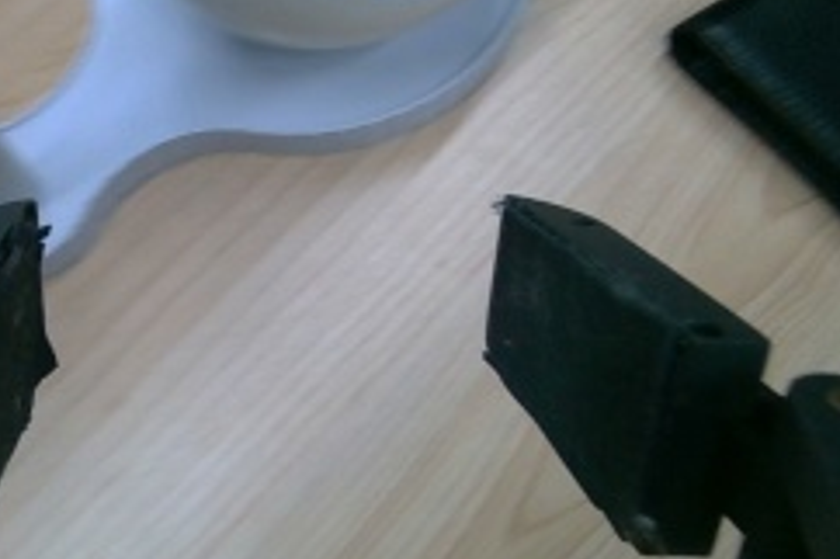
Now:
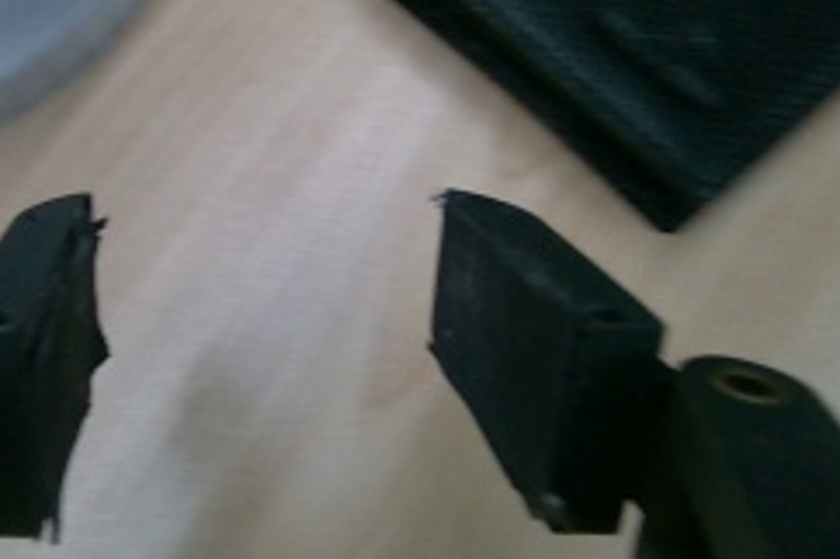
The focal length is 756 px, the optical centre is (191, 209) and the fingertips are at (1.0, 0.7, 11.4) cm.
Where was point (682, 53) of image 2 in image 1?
out of view
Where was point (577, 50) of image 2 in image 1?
out of view
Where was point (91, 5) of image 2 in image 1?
[481, 63]
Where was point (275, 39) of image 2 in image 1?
[602, 98]
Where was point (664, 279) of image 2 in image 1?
out of view
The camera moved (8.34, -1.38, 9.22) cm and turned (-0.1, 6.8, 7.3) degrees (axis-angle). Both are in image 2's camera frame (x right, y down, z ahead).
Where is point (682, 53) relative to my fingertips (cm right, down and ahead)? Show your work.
Match in image 1: out of view, so can't triangulate
Depth by eye ≈ 14.7 cm
Right of the camera = (x − centre x) × depth ÷ focal length = (682 − 191) × 14.7 ÷ 756 = 9.5 cm
Down from the camera = (y − centre y) × depth ÷ focal length = (53 − 209) × 14.7 ÷ 756 = -3.0 cm
Offset = (right, down, depth) − fingertips = (9.5, -3.0, 14.7) − (1.0, 0.7, 11.4) = (8.5, -3.7, 3.3) cm
Between the fingers? no
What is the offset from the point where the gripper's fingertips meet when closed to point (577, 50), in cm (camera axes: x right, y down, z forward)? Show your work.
Match in image 1: out of view, so can't triangulate
Depth by eye ≈ 15.0 cm
Right of the camera = (x − centre x) × depth ÷ focal length = (577 − 191) × 15.0 ÷ 756 = 7.7 cm
Down from the camera = (y − centre y) × depth ÷ focal length = (50 − 209) × 15.0 ÷ 756 = -3.2 cm
Offset = (right, down, depth) − fingertips = (7.7, -3.2, 15.0) − (1.0, 0.7, 11.4) = (6.7, -3.9, 3.6) cm
Between the fingers? no
